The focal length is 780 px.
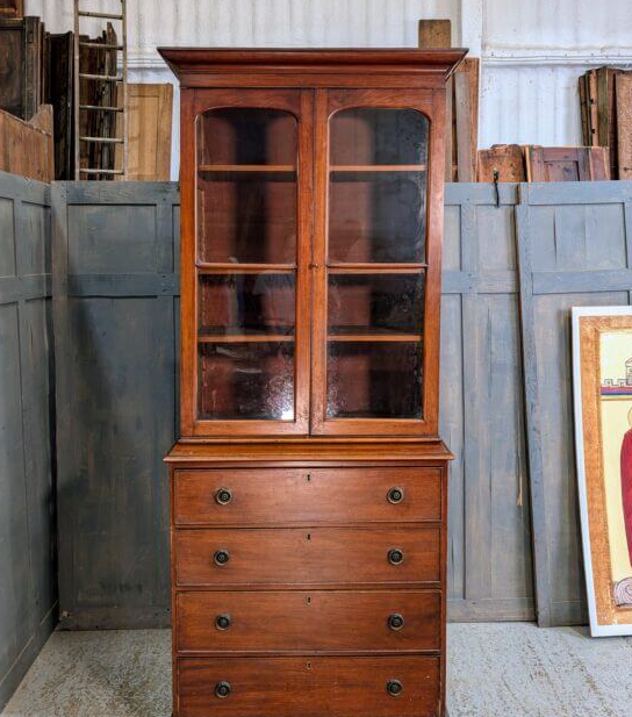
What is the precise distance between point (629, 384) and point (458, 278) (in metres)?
0.77

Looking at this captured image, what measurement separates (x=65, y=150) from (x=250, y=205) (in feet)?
5.79

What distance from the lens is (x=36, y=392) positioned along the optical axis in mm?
2882

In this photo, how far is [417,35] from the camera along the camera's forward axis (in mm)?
3937

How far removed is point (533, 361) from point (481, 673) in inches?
45.9

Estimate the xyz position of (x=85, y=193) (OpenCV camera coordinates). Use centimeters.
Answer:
(-89, -64, 300)

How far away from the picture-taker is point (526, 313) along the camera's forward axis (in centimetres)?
304

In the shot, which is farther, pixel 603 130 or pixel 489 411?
pixel 603 130

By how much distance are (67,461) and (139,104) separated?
1.90 m

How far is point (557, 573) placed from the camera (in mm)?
3072

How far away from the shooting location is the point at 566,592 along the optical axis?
3.07m

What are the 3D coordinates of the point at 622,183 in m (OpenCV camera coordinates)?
(1.19, -0.68, 3.03)

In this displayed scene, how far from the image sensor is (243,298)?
2409mm

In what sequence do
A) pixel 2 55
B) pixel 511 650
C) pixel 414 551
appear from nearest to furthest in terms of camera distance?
pixel 414 551, pixel 511 650, pixel 2 55

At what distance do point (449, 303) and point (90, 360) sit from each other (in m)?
1.43

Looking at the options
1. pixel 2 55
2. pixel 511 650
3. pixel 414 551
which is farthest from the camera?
pixel 2 55

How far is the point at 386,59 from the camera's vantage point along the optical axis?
2.28 m

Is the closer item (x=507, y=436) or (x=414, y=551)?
(x=414, y=551)

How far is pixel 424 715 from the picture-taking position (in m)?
2.36

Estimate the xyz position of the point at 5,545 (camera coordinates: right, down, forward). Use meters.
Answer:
(-1.02, 0.61, 2.56)

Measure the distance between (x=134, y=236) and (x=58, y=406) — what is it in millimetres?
722

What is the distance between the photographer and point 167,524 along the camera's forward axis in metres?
3.12
